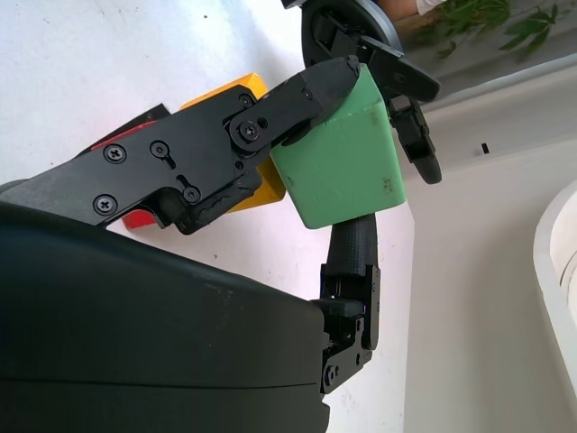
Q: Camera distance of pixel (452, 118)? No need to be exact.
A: Roughly 135 centimeters.
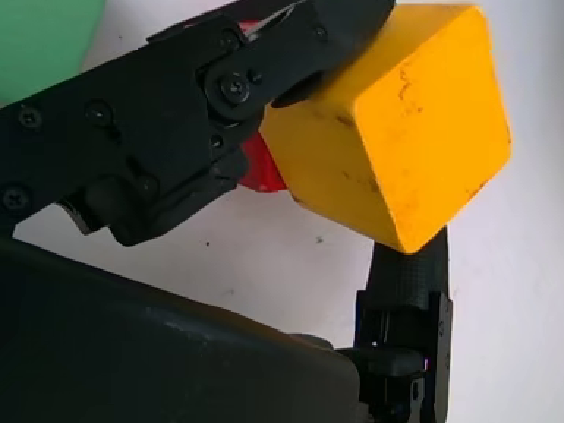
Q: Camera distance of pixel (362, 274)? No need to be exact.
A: Roughly 28 centimeters.
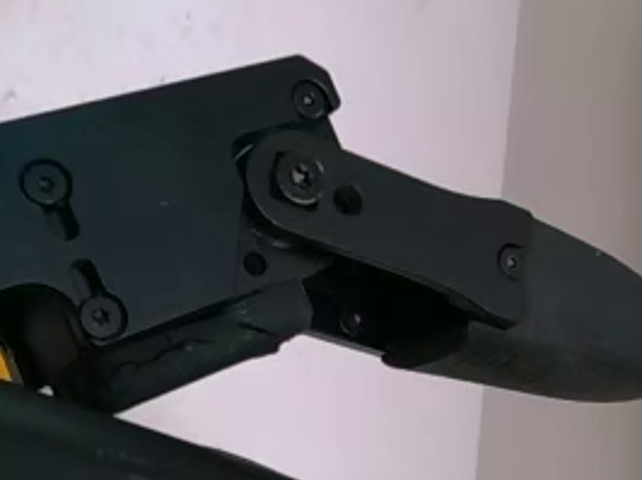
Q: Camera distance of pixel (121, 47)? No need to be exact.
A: Roughly 33 centimeters.
